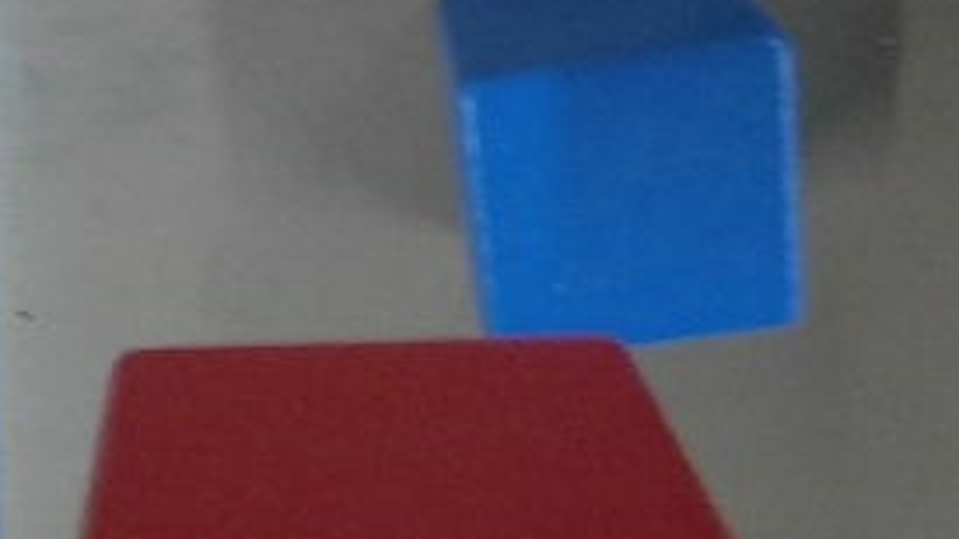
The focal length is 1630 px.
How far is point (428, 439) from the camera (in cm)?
13.4
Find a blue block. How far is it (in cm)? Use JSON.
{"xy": [621, 89], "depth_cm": 24.1}
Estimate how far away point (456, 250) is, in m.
0.31
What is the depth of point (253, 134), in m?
0.30
